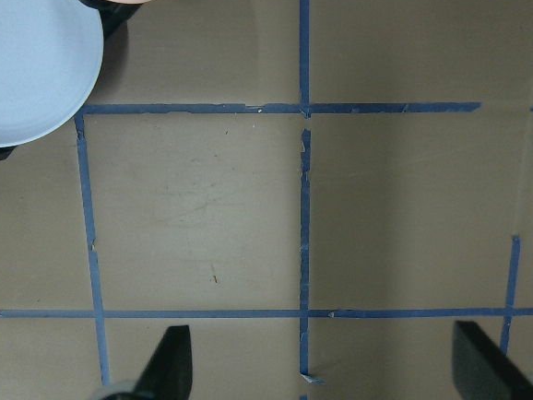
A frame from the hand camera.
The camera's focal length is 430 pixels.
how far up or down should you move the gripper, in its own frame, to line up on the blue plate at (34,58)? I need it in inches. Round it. 6 inches up
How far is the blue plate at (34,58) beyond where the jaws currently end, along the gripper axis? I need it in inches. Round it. about 11 inches
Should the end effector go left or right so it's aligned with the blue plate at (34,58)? left
